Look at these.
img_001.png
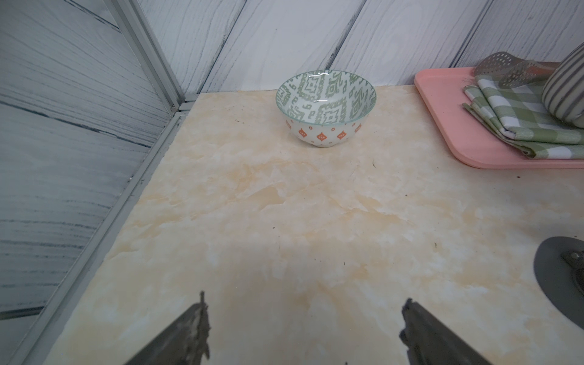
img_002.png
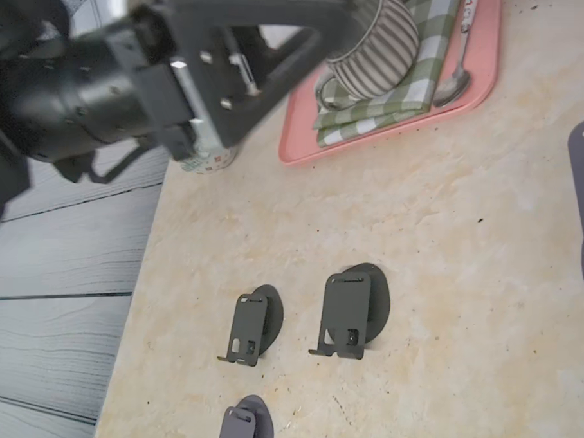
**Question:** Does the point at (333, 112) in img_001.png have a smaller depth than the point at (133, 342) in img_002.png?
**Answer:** yep

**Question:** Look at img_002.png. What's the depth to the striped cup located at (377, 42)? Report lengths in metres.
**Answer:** 0.448

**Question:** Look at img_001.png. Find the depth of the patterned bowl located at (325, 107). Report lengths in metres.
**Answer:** 0.329

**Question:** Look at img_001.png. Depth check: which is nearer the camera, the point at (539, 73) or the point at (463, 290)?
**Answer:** point at (463, 290)

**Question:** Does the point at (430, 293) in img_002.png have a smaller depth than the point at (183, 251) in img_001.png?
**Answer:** nope

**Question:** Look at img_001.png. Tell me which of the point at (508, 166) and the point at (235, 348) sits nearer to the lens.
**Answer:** point at (235, 348)

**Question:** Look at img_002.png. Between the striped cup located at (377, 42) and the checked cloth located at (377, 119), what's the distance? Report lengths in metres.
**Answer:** 0.081

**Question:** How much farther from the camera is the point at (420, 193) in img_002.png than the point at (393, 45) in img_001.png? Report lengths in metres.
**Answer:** 0.111

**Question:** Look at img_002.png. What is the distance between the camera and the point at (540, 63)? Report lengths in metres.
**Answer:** 0.392

